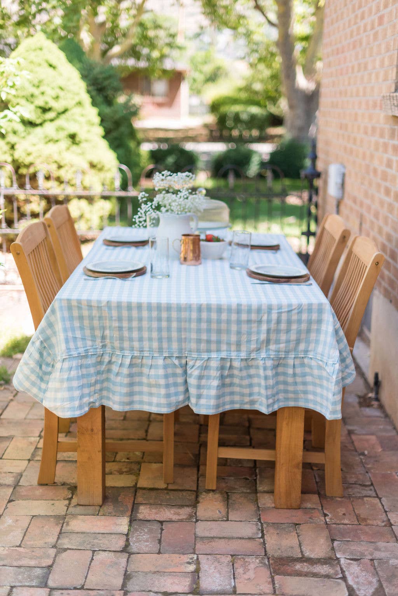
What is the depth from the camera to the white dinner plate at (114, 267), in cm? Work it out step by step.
Edges: (84, 266), (143, 266)
Real span across the line of sight ≈ 27.7 cm
Span in the image = 143 - 84 = 59 px
Focal length ≈ 620 px
Depth = focal length × real span / span in the image = 620 × 27.7 / 59 = 291.1 cm
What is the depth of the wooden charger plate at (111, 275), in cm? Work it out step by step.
Edges: (84, 273), (146, 272)
Real span across the line of sight ≈ 28.1 cm
Span in the image = √((146 - 84)² + (273 - 272)²) = 62 px
Depth = focal length × real span / span in the image = 620 × 28.1 / 62 = 281.0 cm
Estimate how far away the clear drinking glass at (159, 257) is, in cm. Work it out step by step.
Edges: (159, 237), (160, 278)
Real span across the line of sight ≈ 18.9 cm
Span in the image = √((160 - 159)² + (278 - 237)²) = 41 px
Depth = focal length × real span / span in the image = 620 × 18.9 / 41 = 285.8 cm
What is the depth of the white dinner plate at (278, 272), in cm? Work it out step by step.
Edges: (247, 269), (309, 273)
Real span across the line of sight ≈ 29.0 cm
Span in the image = √((309 - 247)² + (273 - 269)²) = 62 px
Depth = focal length × real span / span in the image = 620 × 29.0 / 62 = 290.0 cm
